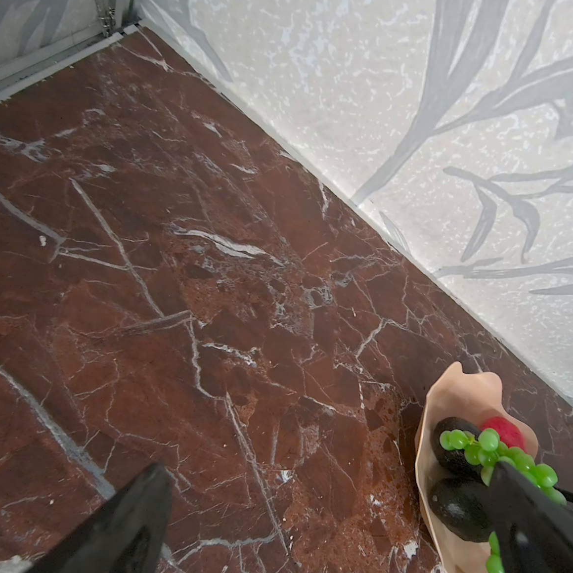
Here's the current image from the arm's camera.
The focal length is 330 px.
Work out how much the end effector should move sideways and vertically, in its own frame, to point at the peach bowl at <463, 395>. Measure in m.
Right: 0.19 metres; down: 0.24 metres.
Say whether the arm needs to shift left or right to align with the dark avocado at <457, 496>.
Right.
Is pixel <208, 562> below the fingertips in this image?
Yes.
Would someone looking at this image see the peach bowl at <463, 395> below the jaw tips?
No.
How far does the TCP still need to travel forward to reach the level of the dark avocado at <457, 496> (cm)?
17 centimetres.
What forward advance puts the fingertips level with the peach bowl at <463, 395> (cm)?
29 centimetres.
